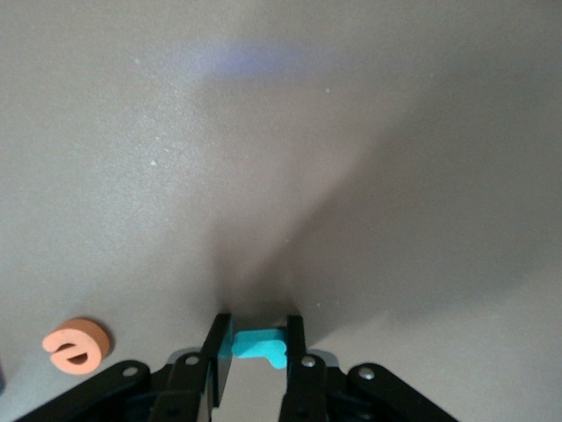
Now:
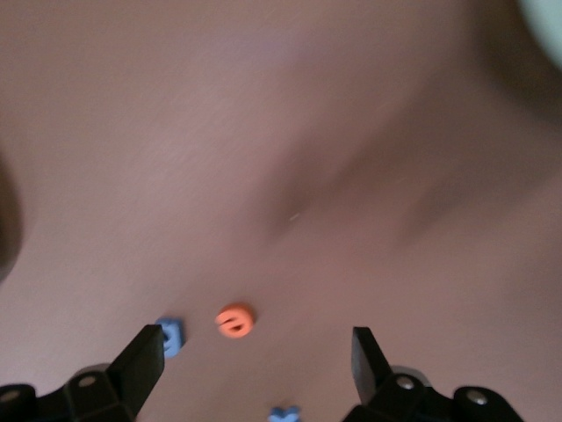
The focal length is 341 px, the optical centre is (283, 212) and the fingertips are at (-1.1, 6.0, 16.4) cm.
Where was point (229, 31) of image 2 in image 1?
out of view
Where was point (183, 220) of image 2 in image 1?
out of view
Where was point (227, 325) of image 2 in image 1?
[65, 353]
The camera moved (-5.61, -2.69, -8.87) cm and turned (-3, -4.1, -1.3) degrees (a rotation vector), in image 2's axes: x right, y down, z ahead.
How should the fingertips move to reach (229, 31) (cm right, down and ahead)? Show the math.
In image 1: out of view, so can't triangulate
Estimated depth ≈ 19.6 cm
Right of the camera = (x − centre x) × depth / focal length = (229 − 283) × 19.6 / 341 = -3.1 cm
Down from the camera = (y − centre y) × depth / focal length = (31 − 212) × 19.6 / 341 = -10.4 cm
Offset = (right, down, depth) − fingertips = (-3.1, -10.4, 19.6) − (-1.1, 6.0, 16.4) = (-2.0, -16.4, 3.2) cm
Between the fingers? no
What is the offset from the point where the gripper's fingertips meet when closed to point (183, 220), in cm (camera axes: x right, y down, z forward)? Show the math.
In image 1: out of view, so can't triangulate
Estimated depth ≈ 24.0 cm
Right of the camera = (x − centre x) × depth / focal length = (183 − 283) × 24.0 / 341 = -7.0 cm
Down from the camera = (y − centre y) × depth / focal length = (220 − 212) × 24.0 / 341 = 0.6 cm
Offset = (right, down, depth) − fingertips = (-7.0, 0.6, 24.0) − (-1.1, 6.0, 16.4) = (-5.9, -5.4, 7.6) cm
Between the fingers? no
